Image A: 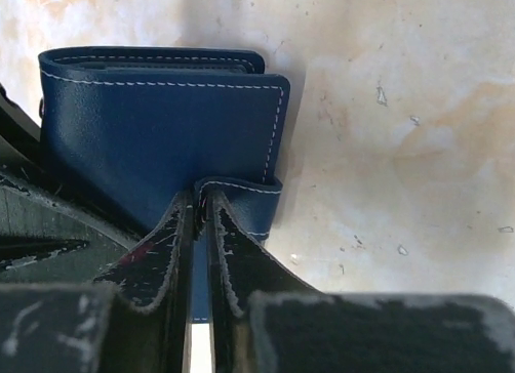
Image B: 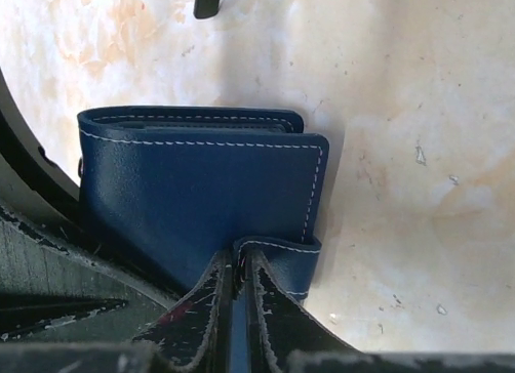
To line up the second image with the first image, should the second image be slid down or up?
up
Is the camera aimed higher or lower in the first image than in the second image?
lower
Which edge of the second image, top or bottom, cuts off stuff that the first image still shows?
bottom
